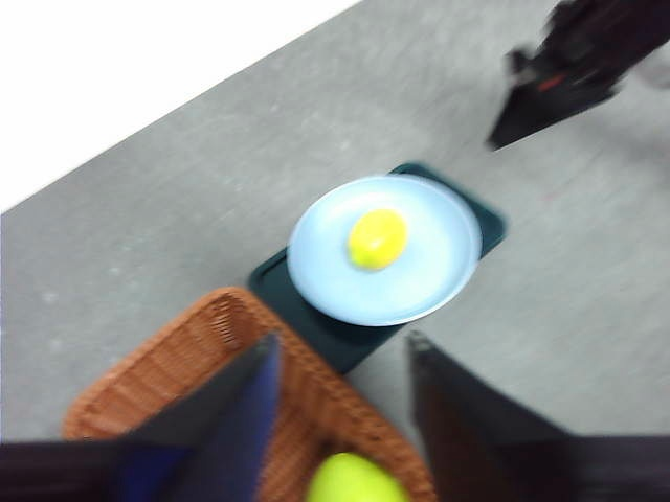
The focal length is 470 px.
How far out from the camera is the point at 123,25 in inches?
24.38

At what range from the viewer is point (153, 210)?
637 millimetres

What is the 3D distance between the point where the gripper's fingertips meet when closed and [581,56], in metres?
0.332

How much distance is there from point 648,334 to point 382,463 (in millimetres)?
279

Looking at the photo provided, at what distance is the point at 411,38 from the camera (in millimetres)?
788

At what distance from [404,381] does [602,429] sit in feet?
0.553

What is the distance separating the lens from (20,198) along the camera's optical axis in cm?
66.0

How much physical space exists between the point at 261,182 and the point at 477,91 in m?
0.337

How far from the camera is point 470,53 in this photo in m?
0.740

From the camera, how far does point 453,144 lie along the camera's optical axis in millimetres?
628

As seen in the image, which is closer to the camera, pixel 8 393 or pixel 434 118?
pixel 8 393

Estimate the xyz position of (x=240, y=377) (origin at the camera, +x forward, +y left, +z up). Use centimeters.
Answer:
(10.2, 2.2, -2.7)

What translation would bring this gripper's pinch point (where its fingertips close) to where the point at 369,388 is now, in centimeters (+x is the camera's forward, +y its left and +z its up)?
(32.5, -2.4, -10.0)

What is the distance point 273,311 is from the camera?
1.673ft

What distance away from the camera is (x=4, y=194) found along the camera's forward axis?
2.107 feet

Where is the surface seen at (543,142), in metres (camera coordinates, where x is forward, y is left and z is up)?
(0.608, -0.256, 0.139)

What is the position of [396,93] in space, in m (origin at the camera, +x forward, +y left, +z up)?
(0.708, -0.079, 0.236)

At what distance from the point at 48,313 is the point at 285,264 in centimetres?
28.5

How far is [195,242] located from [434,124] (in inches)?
14.05

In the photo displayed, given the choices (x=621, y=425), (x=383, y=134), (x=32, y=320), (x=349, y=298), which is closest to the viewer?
(x=621, y=425)

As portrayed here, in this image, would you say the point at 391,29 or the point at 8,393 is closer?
the point at 8,393

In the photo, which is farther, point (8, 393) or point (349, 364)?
point (8, 393)

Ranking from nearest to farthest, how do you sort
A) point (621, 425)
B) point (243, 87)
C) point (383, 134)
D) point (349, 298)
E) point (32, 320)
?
point (621, 425), point (349, 298), point (32, 320), point (383, 134), point (243, 87)

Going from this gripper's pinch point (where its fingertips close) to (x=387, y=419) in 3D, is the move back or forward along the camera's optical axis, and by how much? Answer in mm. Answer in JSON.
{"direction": "forward", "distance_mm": 305}

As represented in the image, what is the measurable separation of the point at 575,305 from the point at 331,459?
0.929 feet

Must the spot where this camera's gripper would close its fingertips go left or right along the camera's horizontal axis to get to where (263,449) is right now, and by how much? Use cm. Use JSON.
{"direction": "left", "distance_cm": 2.0}

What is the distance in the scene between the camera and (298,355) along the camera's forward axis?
41.0 centimetres
